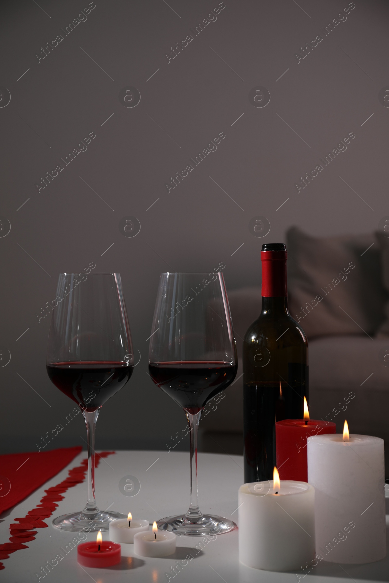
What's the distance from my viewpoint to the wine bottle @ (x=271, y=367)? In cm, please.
94.7 cm

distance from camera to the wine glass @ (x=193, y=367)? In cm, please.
84.6 cm

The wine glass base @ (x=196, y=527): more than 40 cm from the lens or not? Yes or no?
yes

